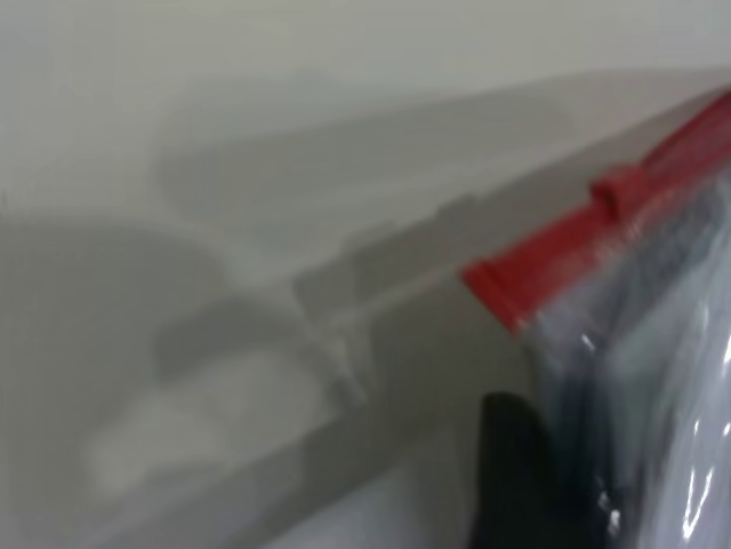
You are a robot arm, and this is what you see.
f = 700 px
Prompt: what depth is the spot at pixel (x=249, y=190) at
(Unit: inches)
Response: Close to 5.0 inches.

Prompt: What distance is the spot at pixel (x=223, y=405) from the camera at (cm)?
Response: It's roughly 12.3 centimeters from the lens.

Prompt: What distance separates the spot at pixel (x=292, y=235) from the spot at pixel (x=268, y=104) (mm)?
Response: Straight line: 24 millimeters.

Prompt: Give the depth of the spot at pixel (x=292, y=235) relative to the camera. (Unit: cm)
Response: Its depth is about 13.0 centimeters.

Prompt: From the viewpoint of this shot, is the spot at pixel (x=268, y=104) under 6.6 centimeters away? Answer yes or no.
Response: no

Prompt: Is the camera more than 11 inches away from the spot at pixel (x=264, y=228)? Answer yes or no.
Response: no

